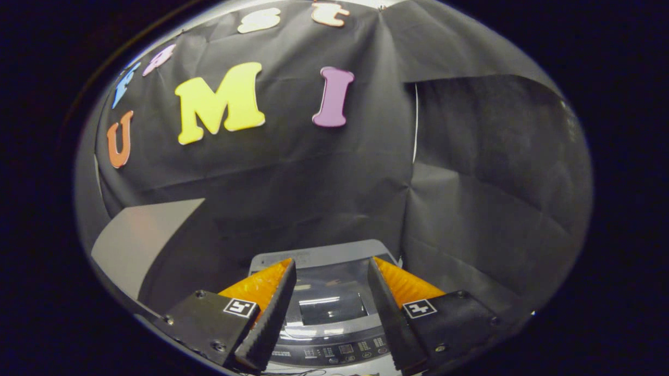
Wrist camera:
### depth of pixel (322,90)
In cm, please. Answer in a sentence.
Measured from the camera, pixel (322,90) is 57 centimeters away.

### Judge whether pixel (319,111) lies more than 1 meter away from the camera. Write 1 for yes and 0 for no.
0

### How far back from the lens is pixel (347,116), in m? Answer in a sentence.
The camera is separated from pixel (347,116) by 0.66 meters.

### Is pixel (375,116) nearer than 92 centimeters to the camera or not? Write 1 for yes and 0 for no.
1

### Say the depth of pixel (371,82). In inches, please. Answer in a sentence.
From where the picture was taken, pixel (371,82) is about 23 inches away.

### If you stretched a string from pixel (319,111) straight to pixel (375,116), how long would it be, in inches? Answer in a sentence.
Pixel (319,111) and pixel (375,116) sit about 9 inches from each other.

